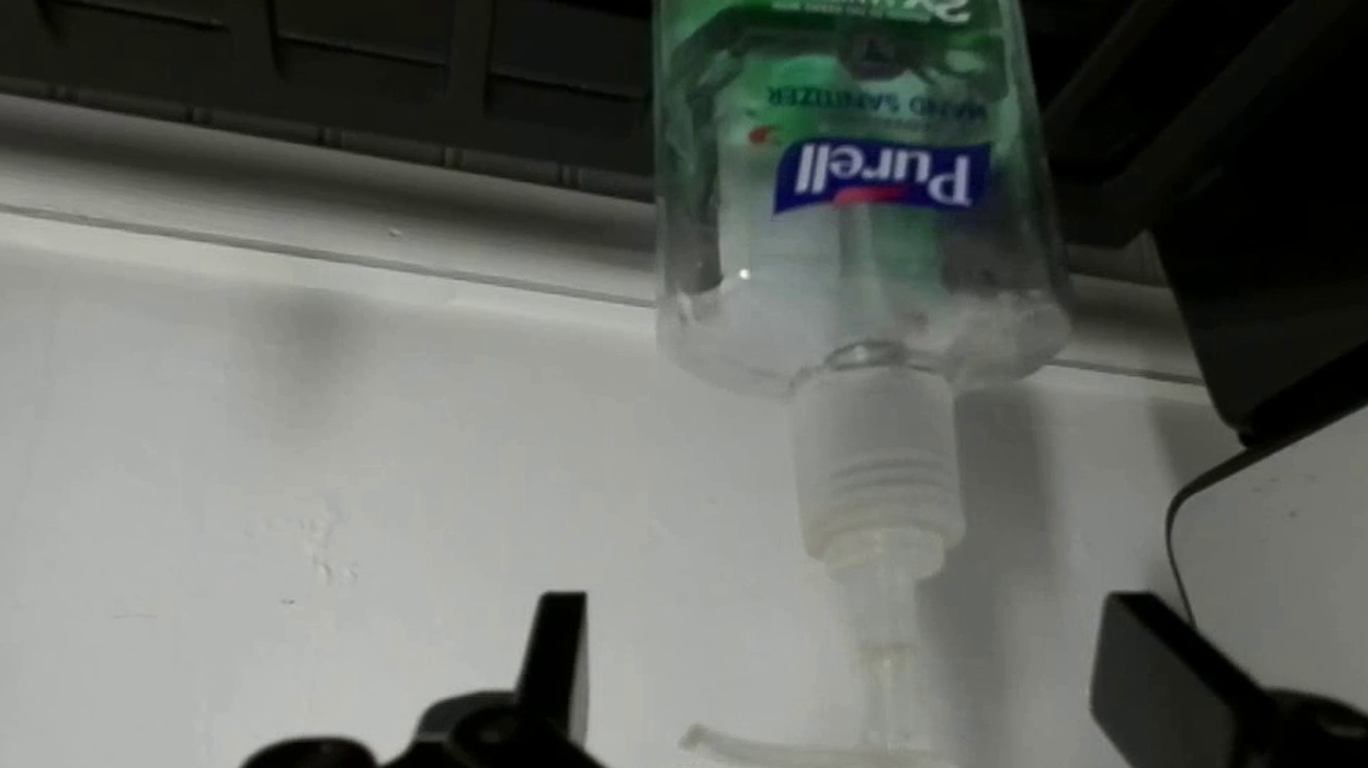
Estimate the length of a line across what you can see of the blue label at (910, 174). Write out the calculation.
Actual size ≈ 4.0 cm
Opposite edges: (778, 177), (987, 173)
Size in the image = √((987 - 778)² + (177 - 173)²) = 209 px
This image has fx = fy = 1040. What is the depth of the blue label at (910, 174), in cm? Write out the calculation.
Distance = focal length × actual size / size in the image = 1040 × 4.0 / 209 = 19.9 cm
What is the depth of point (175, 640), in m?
0.312
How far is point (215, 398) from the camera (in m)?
0.340
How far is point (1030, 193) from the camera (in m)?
0.202
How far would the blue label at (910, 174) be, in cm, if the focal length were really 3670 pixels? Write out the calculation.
Distance = focal length × actual size / size in the image = 3670 × 4.0 / 209 = 70.2 cm
